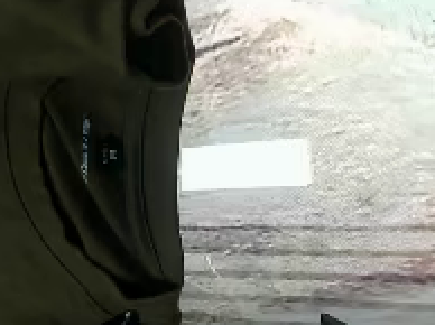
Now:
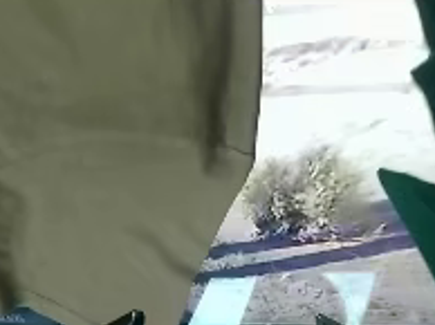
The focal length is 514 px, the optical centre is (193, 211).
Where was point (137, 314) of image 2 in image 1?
on the gripper
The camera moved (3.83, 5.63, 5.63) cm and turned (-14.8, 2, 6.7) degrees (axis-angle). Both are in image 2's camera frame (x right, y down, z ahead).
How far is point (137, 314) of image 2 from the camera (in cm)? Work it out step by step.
In image 1: it moves with the camera, so can't triangulate
Depth: about 19.0 cm
